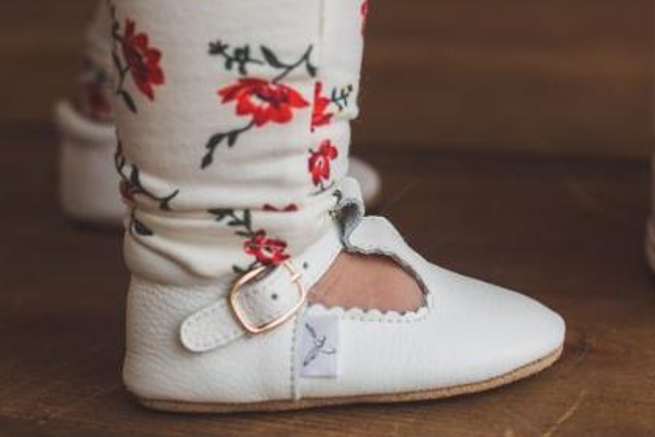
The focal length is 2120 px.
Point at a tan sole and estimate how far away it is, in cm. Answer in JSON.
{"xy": [357, 400], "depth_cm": 60.8}
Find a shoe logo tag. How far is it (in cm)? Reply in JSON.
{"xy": [320, 345], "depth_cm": 60.3}
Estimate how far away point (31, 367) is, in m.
0.647
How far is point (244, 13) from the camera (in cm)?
57.4
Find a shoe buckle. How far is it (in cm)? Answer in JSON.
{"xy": [253, 280], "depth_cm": 59.9}
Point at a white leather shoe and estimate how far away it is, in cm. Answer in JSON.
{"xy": [329, 342], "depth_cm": 60.4}
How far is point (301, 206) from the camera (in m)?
0.593
